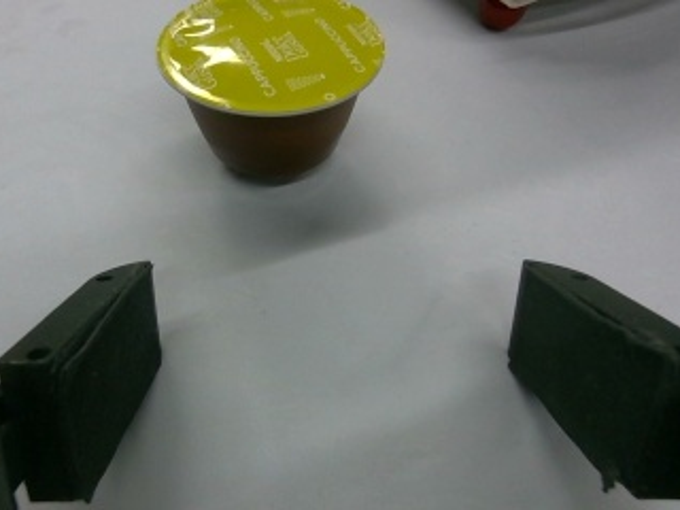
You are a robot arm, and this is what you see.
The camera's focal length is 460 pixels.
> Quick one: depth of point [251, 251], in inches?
Roughly 4.7 inches.
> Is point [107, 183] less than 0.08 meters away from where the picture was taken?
No.
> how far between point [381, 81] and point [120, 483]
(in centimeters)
Roughly 14.2 centimeters.
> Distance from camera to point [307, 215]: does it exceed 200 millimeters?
No.
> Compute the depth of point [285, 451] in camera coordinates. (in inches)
Roughly 3.6 inches.
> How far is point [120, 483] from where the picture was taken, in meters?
Roughly 0.085 meters.
